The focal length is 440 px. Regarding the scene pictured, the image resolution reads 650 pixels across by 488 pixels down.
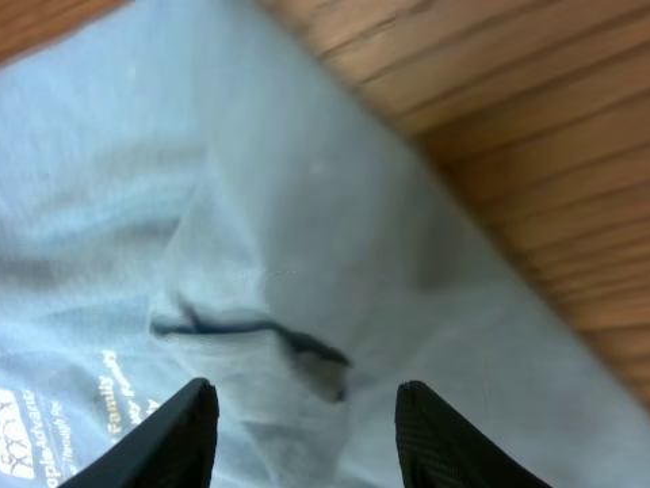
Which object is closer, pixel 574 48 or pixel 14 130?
pixel 574 48

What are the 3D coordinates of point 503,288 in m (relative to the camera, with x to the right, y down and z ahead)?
(0.051, 0.013, 0.129)

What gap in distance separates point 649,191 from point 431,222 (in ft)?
0.181

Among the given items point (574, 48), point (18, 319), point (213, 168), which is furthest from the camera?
point (18, 319)

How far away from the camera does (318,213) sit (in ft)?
0.428

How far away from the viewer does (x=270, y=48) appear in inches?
4.71

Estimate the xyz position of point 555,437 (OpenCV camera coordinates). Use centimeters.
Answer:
(7.2, 6.0, 14.0)

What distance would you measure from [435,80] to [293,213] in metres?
0.053

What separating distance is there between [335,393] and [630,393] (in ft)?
0.289

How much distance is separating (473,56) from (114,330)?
0.143 m

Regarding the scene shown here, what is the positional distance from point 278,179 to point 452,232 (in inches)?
2.07

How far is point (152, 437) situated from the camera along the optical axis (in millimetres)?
65

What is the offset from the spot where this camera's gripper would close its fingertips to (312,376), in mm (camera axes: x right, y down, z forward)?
(0, 9, 51)

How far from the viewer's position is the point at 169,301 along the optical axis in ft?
0.479

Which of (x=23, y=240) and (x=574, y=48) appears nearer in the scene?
(x=574, y=48)

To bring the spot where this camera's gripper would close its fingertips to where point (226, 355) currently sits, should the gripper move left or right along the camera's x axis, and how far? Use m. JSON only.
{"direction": "left", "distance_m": 0.029}

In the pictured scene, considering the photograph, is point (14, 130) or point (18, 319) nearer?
point (14, 130)

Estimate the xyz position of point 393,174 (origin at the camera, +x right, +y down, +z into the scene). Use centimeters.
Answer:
(1.9, -2.0, 12.4)

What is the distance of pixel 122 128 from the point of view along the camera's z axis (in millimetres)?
132

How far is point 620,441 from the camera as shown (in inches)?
5.40

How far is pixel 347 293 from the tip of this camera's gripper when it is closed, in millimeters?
47

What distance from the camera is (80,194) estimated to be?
0.459 feet

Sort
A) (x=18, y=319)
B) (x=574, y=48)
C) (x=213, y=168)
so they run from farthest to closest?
(x=18, y=319) > (x=213, y=168) > (x=574, y=48)

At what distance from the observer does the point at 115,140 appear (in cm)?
13.3

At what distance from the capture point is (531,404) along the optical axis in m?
0.138

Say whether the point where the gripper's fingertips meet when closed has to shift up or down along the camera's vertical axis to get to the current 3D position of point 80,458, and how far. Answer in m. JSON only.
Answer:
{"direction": "down", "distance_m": 0.052}

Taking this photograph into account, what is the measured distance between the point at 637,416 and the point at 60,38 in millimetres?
206
